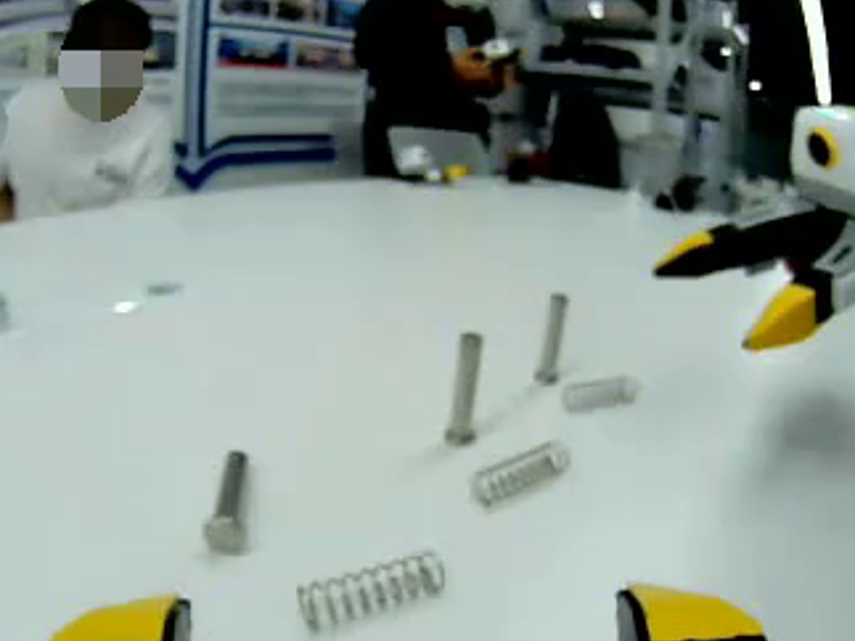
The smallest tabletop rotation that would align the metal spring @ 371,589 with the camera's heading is 60 degrees.
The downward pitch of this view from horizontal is 20 degrees.
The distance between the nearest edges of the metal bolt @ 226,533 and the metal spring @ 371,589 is 36 mm.
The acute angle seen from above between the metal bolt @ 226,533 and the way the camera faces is 7 degrees.
